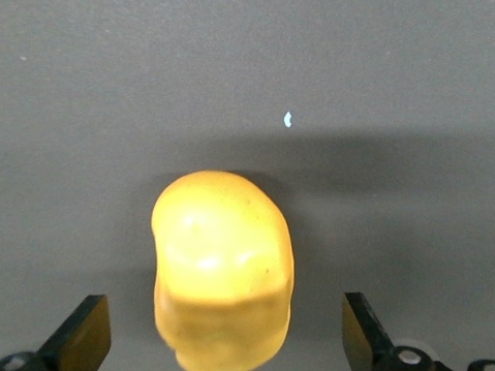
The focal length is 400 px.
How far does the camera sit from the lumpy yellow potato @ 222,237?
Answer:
~15.3cm
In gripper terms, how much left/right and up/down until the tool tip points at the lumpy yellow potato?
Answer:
left: 0.1cm and up: 3.7cm
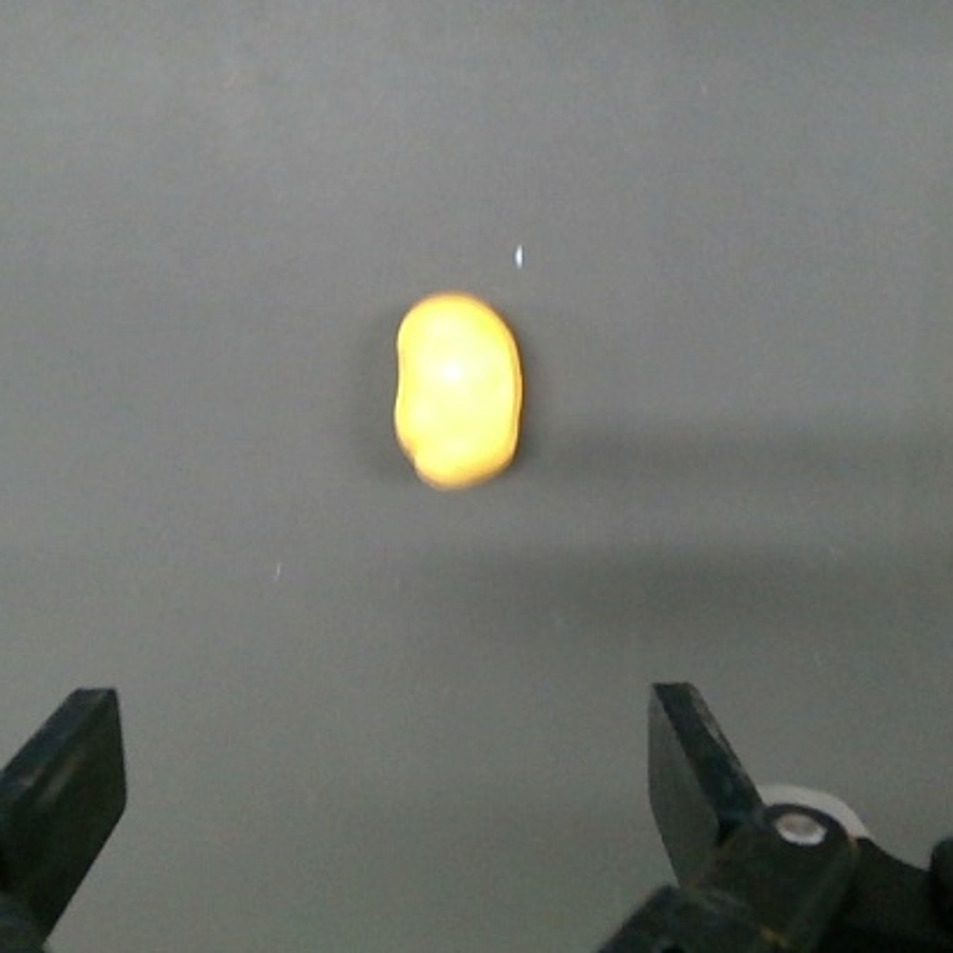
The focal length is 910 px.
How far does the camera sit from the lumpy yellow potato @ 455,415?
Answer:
~43.7cm
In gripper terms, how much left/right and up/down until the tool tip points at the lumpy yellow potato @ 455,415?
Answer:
right: 1.5cm and up: 3.2cm
